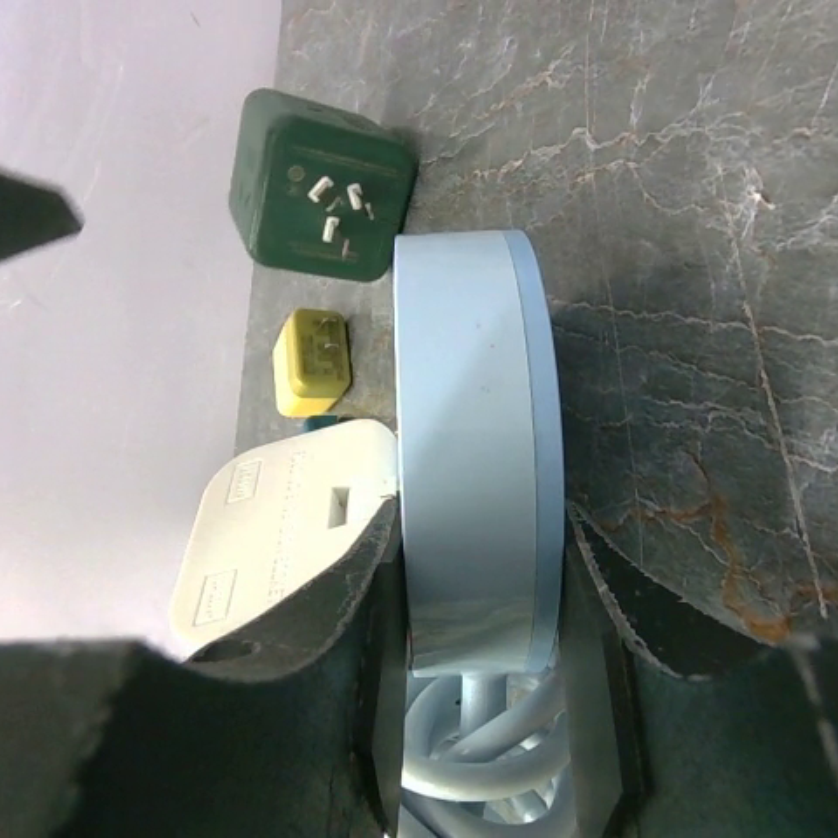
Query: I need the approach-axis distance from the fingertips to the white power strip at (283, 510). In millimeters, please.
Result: Looks like 14 millimeters.
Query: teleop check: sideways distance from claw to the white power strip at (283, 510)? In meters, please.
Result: About 0.052 meters left, I think.
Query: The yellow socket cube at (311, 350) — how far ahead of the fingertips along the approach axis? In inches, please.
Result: About 5.9 inches, forward only.
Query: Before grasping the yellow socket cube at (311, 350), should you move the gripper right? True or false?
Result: False.
